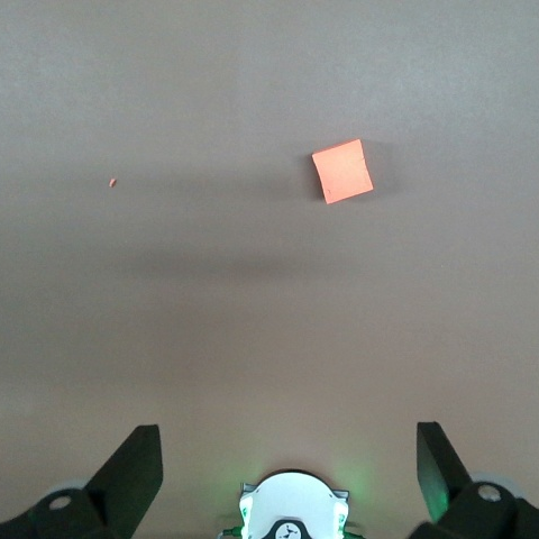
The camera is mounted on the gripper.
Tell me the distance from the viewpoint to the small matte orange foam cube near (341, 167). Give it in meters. ~0.542 meters
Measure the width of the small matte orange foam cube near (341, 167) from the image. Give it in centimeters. ~5.9 centimeters
